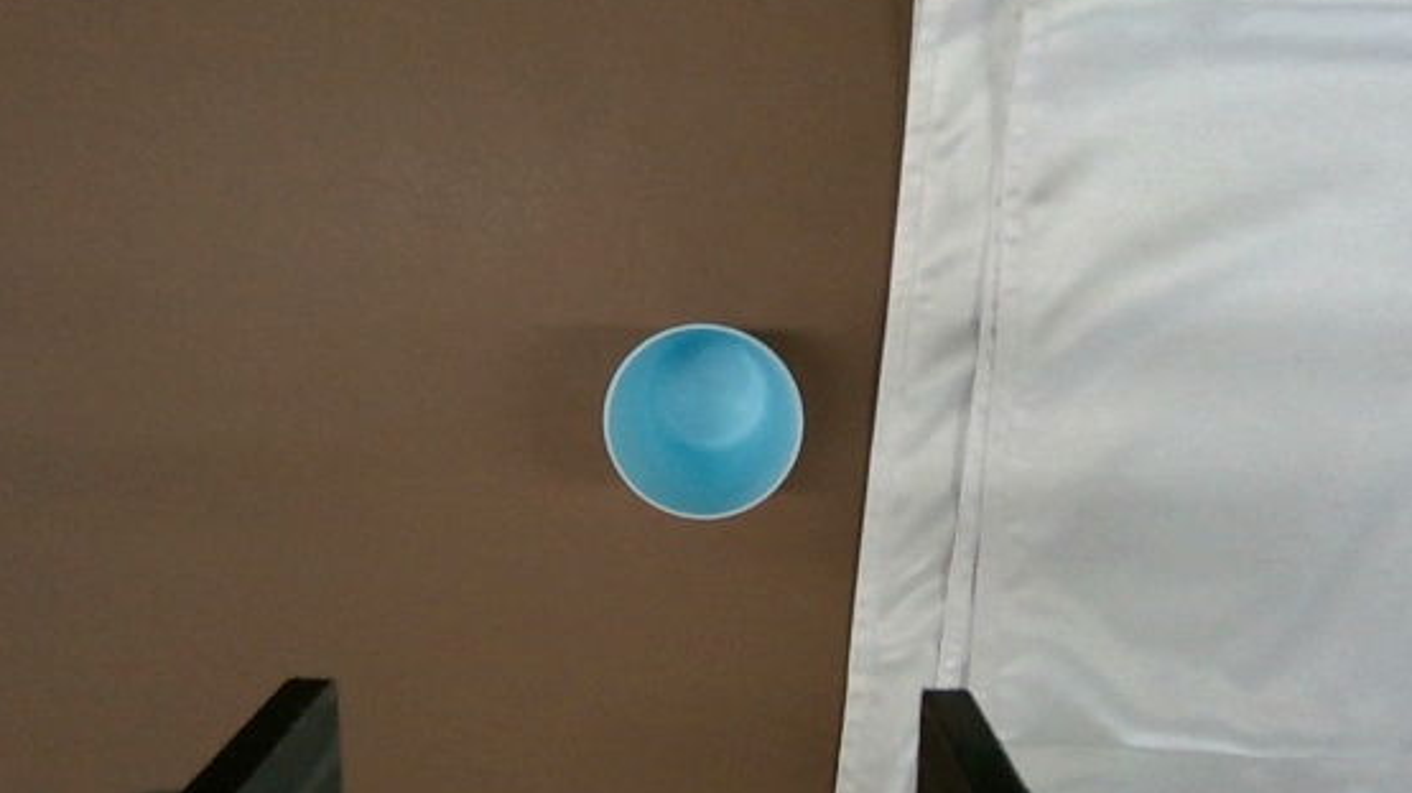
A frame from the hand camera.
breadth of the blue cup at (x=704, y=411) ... 8.4 cm
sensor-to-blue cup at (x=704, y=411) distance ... 46.1 cm
